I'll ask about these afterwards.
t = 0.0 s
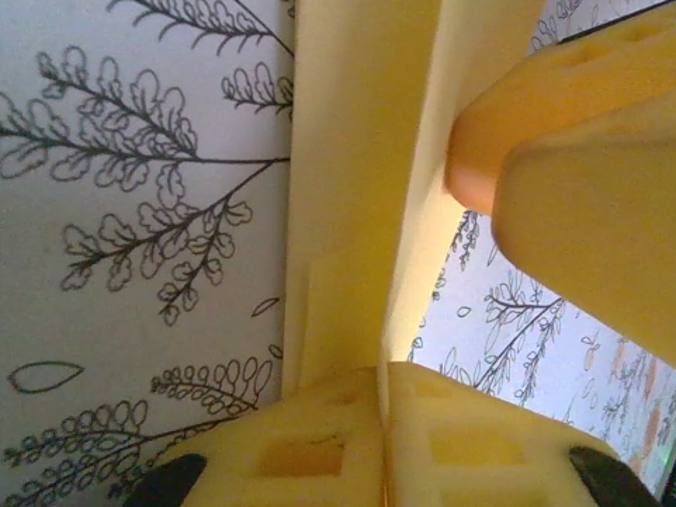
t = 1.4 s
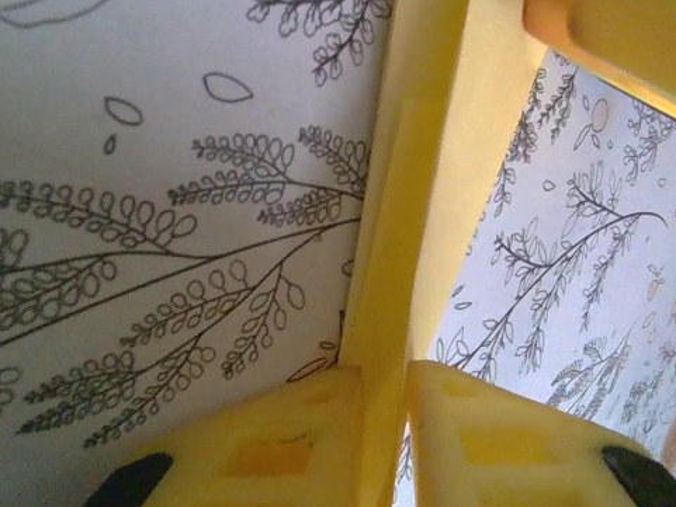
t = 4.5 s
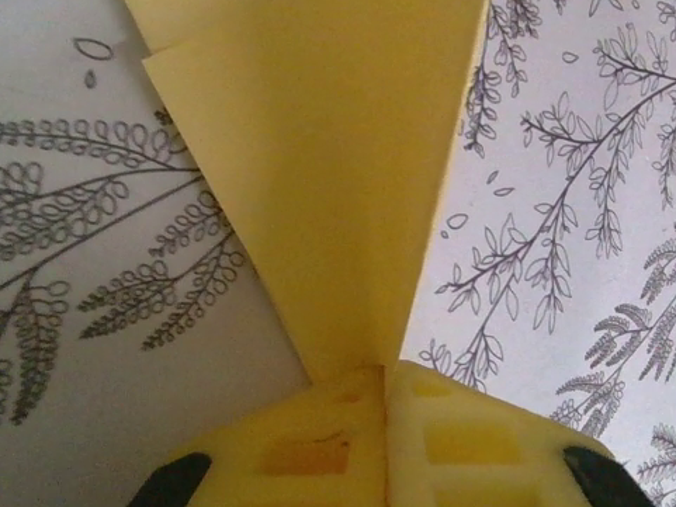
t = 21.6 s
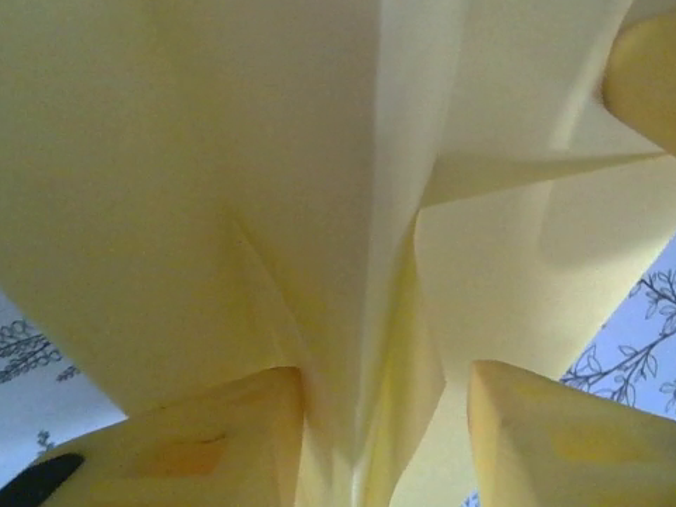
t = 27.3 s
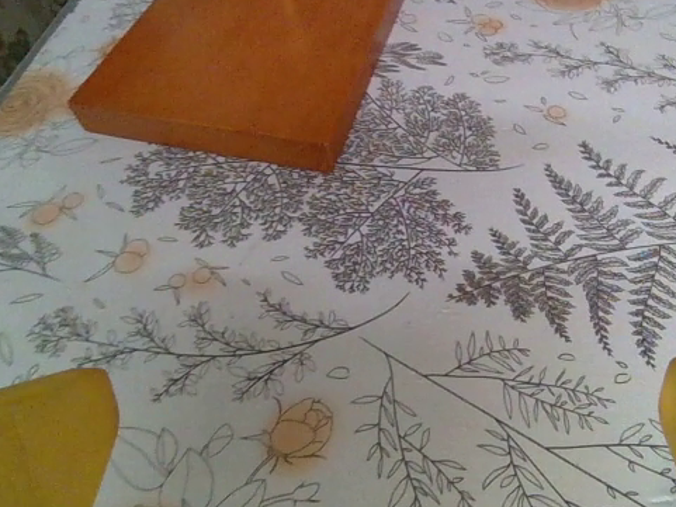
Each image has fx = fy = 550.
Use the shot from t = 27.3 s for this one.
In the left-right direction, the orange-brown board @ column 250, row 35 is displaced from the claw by 6 centimeters left.
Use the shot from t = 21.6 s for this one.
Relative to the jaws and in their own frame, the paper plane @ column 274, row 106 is 2 centimeters left, 5 centimeters up and 1 centimeter forward.
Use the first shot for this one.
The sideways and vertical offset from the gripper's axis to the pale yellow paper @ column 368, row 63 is 0 centimeters left and 5 centimeters up.
